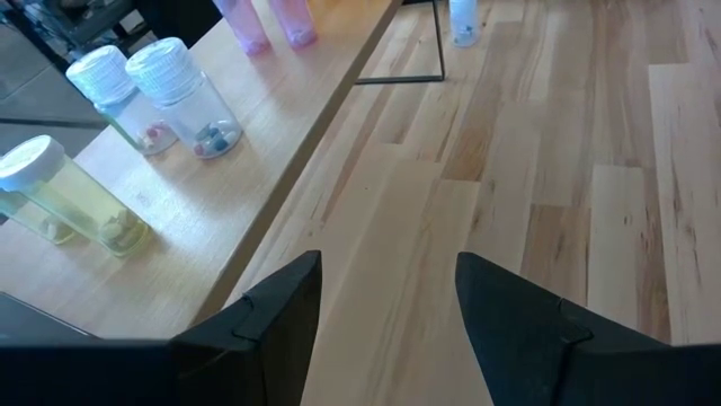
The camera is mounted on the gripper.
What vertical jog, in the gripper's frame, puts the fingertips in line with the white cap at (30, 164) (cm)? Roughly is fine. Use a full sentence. The gripper's vertical error to the white cap at (30, 164), expressed in its own frame, is 2 cm up.
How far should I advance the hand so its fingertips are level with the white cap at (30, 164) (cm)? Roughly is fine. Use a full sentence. For the fingertips to be even with the white cap at (30, 164), the arm must advance 4 cm.
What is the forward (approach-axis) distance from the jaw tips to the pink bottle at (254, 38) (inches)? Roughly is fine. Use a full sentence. The along-axis distance from the fingertips to the pink bottle at (254, 38) works out to 9 in.
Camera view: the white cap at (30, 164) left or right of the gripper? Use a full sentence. Horizontally, the white cap at (30, 164) is offset from the gripper to the left.
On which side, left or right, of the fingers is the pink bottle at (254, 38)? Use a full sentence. To center on the pink bottle at (254, 38), the arm must translate left.
